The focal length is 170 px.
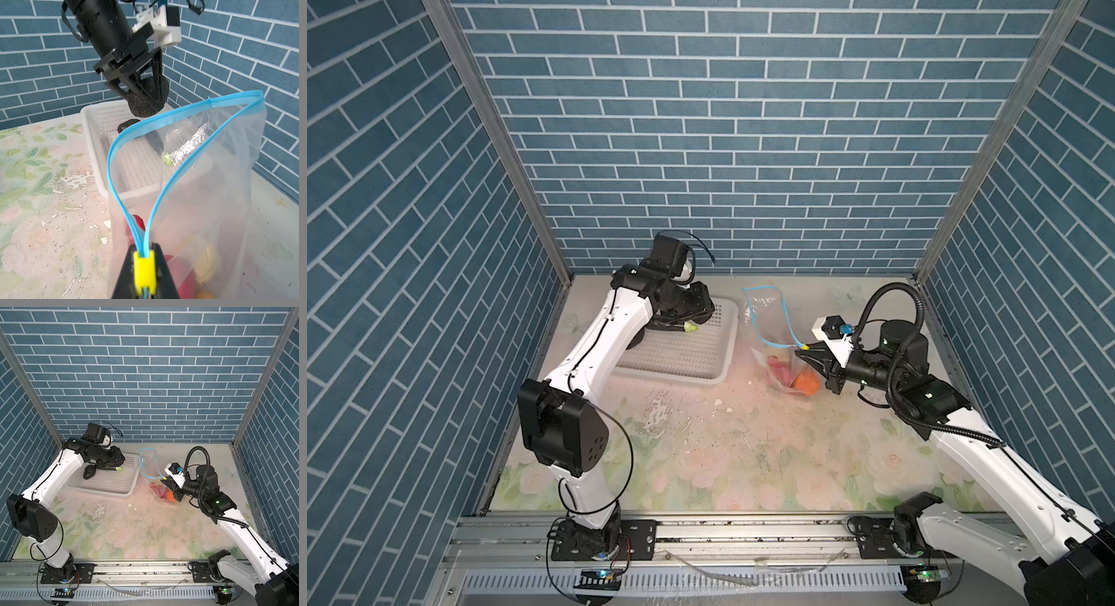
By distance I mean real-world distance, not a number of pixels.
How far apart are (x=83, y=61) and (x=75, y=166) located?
39.7 centimetres

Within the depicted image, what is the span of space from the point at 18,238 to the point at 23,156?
9.79 inches

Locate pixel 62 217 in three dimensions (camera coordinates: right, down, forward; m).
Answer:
(-0.198, 0.144, 0.368)

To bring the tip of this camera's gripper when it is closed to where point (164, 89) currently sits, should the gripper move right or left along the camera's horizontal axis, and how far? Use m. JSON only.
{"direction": "right", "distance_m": 0.028}

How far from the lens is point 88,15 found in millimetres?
201

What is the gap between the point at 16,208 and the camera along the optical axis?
0.372m

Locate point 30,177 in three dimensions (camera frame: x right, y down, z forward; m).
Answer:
(-0.321, 0.072, 0.436)

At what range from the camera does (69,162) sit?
487 mm

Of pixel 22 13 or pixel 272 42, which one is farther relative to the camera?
pixel 22 13

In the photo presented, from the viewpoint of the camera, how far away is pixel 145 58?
21.4 centimetres

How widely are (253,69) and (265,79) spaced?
4.1cm

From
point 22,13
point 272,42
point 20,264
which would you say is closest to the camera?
point 20,264

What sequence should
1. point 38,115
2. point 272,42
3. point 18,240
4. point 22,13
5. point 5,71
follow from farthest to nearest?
point 38,115
point 5,71
point 22,13
point 272,42
point 18,240

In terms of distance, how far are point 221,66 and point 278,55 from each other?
0.157m

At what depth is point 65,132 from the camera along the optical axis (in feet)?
1.934

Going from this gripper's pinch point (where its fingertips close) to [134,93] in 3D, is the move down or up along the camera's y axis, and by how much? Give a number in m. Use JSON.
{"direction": "up", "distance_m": 0.127}

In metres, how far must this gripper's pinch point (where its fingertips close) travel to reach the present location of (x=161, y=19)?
0.252

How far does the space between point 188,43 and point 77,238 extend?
2.268 feet

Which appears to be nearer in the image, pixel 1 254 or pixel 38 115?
pixel 1 254

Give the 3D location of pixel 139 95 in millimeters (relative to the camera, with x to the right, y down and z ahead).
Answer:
(-14, -70, 237)

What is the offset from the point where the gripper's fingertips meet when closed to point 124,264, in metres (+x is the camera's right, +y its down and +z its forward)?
(-0.006, -0.005, -0.017)

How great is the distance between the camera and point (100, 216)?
0.378 m

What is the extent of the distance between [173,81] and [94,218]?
24.84 inches

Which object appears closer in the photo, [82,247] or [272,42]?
[82,247]

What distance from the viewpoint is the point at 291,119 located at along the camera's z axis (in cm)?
44.6

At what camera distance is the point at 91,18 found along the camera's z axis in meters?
0.202

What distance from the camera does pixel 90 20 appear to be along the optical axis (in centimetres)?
20.3
